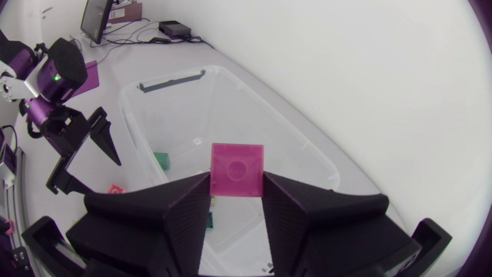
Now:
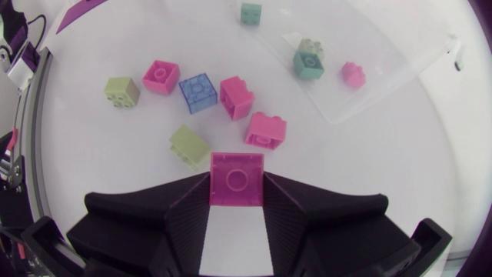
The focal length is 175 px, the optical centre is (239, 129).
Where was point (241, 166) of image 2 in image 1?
moved
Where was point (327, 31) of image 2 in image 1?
hidden
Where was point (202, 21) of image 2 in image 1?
[127, 165]
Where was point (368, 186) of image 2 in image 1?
out of view
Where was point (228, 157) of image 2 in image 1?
moved
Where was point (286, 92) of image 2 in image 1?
hidden
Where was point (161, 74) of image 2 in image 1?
hidden
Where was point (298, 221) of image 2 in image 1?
on the gripper
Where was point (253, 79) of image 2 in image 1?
hidden
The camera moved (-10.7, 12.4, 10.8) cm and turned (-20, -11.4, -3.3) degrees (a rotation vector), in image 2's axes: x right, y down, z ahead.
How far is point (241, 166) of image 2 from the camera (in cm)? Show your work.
Same point in image 1: it moved, so can't triangulate
Estimated depth ≈ 9.6 cm
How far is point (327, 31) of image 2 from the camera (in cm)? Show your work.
Same point in image 1: hidden, so can't triangulate
Estimated depth ≈ 28.2 cm
